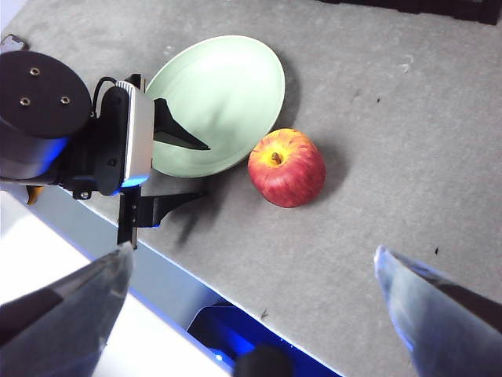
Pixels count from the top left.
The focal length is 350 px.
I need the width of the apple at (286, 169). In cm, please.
7.3 centimetres
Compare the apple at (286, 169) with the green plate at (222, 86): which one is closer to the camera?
the apple
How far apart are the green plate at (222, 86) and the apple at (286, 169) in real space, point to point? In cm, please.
20.6 centimetres
